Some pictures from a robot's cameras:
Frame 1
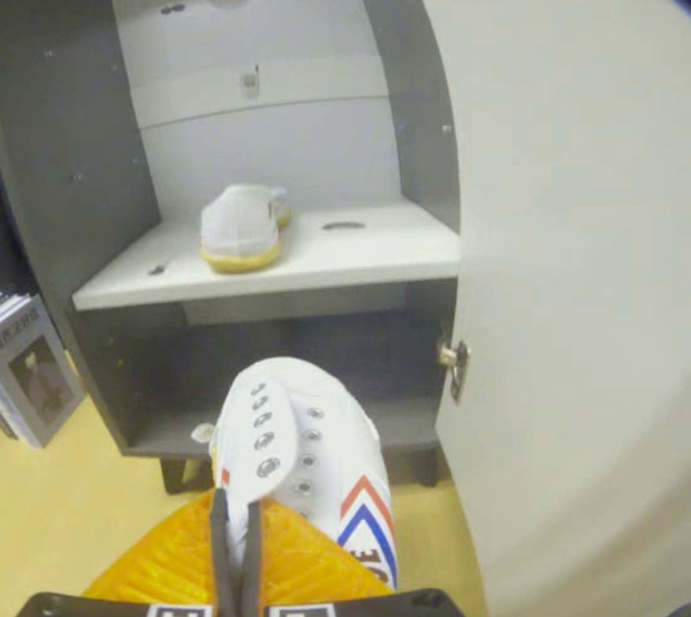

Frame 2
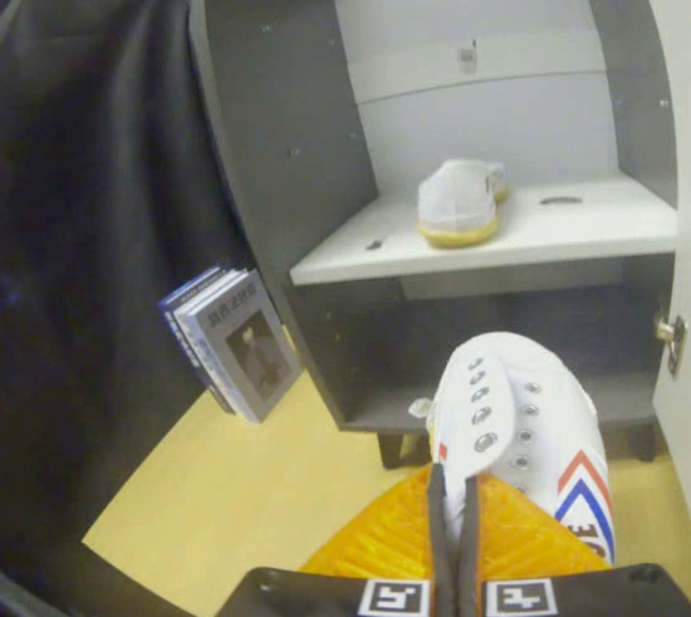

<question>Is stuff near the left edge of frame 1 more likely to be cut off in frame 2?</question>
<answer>no</answer>
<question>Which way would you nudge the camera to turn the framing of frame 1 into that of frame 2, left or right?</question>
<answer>left</answer>
